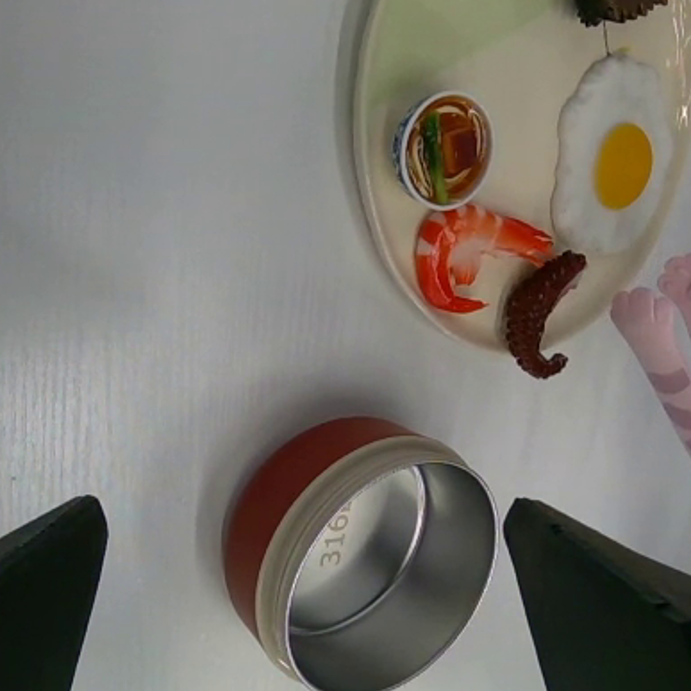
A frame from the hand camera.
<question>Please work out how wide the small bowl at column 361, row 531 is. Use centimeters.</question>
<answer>10.7</answer>
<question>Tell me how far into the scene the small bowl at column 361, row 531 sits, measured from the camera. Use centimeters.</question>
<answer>32.8</answer>
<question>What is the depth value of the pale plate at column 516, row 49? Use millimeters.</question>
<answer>289</answer>
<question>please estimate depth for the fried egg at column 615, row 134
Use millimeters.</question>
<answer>326</answer>
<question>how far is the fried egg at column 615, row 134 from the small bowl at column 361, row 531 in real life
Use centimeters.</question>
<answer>22.2</answer>
